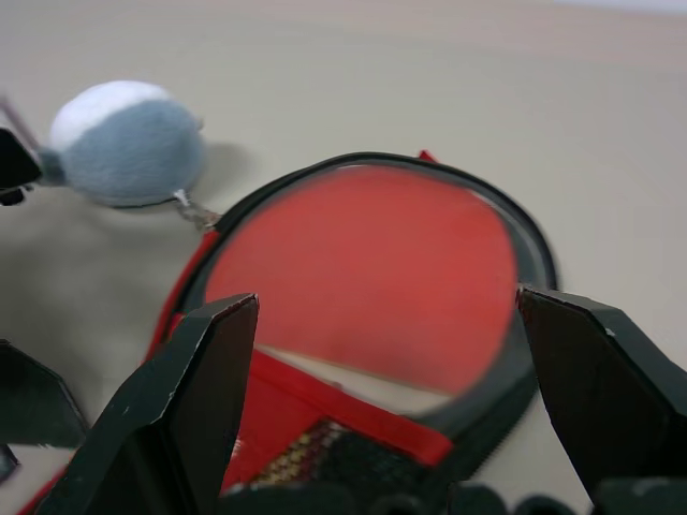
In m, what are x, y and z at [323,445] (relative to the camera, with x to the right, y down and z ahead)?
(-0.005, 0.069, 0.154)

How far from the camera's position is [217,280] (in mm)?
209

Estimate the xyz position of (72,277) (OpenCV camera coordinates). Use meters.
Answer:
(-0.142, 0.011, 0.225)

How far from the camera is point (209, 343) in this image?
72mm

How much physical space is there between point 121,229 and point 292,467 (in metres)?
0.169

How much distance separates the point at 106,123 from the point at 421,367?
0.193 meters

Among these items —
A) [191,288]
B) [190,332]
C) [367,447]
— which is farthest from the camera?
[191,288]

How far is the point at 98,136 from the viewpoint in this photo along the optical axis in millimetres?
211

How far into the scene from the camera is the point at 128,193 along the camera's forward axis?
0.763ft

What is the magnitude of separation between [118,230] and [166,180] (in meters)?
0.041

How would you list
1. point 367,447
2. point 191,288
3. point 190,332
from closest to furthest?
1. point 190,332
2. point 367,447
3. point 191,288

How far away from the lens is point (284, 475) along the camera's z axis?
14.8 centimetres

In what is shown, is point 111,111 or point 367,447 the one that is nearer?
point 367,447

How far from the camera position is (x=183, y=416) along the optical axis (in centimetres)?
6.2

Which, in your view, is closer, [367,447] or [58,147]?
[367,447]

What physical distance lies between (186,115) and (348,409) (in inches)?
7.21

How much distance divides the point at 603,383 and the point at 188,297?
0.178 metres

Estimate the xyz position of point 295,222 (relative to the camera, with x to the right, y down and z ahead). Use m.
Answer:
(-0.023, -0.019, 0.235)

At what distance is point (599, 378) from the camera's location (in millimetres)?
71

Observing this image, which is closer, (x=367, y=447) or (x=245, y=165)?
(x=367, y=447)

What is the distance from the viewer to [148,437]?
0.190 feet

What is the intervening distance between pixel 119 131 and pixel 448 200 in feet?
0.592

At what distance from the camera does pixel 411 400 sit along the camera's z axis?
0.175m
